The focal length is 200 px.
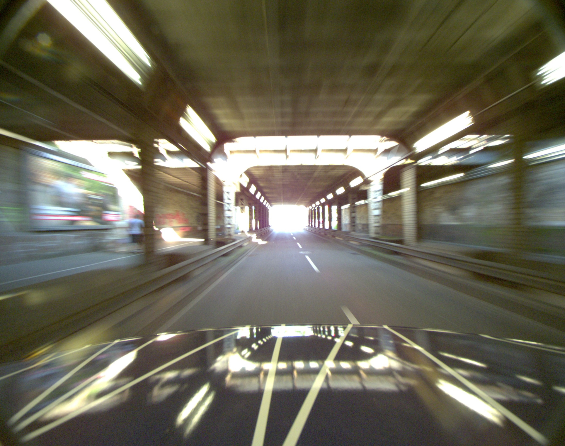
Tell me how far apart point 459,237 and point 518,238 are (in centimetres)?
1045

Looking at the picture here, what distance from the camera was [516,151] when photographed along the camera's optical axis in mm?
3932

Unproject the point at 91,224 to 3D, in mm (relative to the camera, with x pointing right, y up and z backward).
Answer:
(-8842, 25, -9115)

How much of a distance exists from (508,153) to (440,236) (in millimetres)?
11790

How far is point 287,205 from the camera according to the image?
37992mm

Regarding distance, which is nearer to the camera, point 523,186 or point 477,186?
point 523,186

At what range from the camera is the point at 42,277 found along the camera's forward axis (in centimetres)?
557

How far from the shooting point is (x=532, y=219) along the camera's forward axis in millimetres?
3921

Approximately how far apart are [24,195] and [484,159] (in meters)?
20.1

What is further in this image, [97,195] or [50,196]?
[97,195]

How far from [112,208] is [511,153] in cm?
1481

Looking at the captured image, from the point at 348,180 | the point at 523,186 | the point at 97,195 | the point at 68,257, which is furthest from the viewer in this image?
the point at 348,180

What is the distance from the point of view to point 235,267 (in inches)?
305

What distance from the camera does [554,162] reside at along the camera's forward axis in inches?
315

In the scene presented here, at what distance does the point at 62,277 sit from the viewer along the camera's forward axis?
570 cm

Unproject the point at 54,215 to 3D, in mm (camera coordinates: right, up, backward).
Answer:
(-8837, 357, -7647)

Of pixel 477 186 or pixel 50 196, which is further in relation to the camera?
pixel 477 186

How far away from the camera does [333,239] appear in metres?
15.9

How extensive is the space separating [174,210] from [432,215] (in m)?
20.1

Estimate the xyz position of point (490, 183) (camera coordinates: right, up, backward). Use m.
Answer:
(10.95, 2.23, -10.52)

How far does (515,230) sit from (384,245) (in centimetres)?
478

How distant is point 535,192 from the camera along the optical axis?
3.88 meters

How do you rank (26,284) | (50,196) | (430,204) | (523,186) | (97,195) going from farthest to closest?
(430,204) → (97,195) → (50,196) → (26,284) → (523,186)
